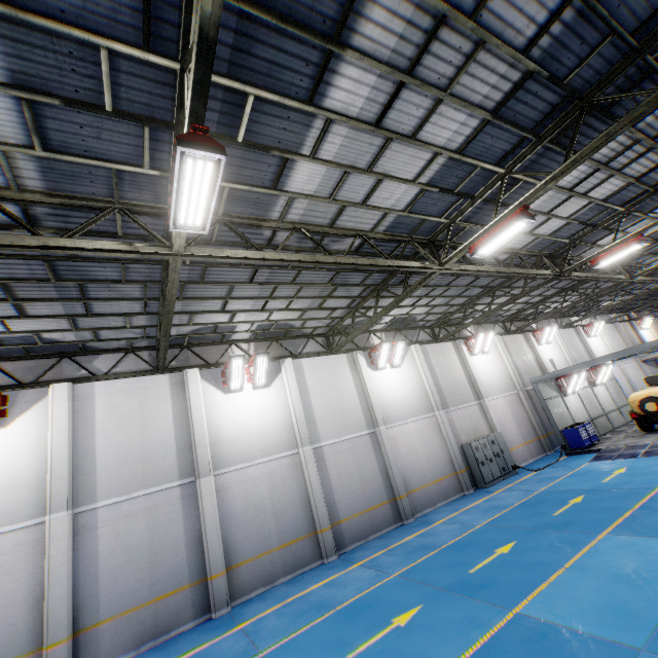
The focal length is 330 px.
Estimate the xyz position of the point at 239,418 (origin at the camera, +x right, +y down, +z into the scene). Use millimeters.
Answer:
(-3568, 3568, 13047)

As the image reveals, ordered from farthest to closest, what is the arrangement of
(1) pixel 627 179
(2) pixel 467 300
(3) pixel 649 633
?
(2) pixel 467 300, (1) pixel 627 179, (3) pixel 649 633

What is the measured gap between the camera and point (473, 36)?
17.2 feet

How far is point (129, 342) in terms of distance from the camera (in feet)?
38.8

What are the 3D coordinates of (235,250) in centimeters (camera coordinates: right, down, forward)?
(-199, -168, 704)

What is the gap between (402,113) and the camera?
618 centimetres

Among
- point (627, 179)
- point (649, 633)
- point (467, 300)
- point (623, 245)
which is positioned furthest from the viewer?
point (467, 300)

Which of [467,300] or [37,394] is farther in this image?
[467,300]

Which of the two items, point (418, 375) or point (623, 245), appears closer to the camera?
point (623, 245)

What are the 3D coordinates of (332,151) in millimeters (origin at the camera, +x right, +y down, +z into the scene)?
(72, -3540, 6566)

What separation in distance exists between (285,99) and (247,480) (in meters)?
11.9

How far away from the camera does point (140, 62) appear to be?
442cm

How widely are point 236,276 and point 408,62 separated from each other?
260 inches

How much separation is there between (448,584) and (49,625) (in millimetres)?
10310

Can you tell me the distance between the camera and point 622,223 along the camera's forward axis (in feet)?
44.8

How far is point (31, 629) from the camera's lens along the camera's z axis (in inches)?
335

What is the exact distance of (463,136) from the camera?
23.2ft

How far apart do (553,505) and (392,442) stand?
6.48 m

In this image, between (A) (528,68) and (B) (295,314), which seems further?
(B) (295,314)

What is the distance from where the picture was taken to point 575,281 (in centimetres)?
1956

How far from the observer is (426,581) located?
8.62 m

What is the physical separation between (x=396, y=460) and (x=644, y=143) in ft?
46.2

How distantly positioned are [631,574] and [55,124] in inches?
508
